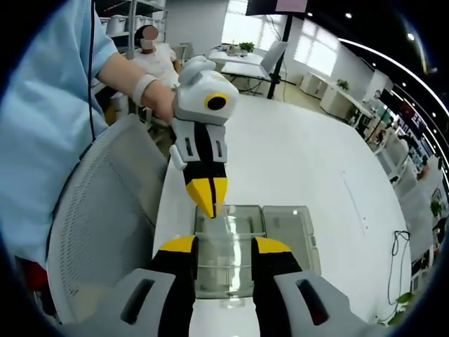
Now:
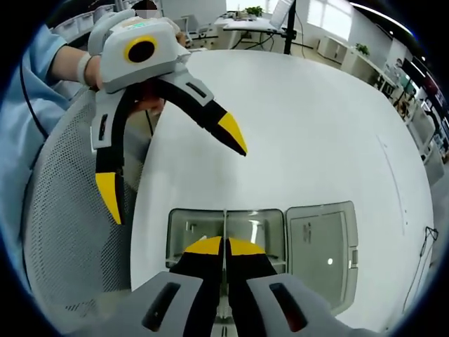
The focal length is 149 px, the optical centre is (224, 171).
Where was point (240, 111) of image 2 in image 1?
[233, 148]
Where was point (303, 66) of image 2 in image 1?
[282, 110]
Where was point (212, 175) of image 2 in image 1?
hidden
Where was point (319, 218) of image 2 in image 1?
[284, 214]
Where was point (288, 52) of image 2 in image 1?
[271, 95]
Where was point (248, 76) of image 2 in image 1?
[238, 120]
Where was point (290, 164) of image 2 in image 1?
[264, 184]
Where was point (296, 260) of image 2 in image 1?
[271, 238]
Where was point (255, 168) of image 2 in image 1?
[242, 186]
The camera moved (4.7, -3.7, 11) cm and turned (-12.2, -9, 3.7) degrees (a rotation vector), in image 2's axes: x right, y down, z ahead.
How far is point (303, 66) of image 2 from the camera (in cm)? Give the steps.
In image 1: (282, 110)
Lens distortion: too large to triangulate
Estimated depth ≈ 39.6 cm
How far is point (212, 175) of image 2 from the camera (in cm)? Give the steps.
In image 1: hidden, so can't triangulate
Estimated depth ≈ 20.8 cm
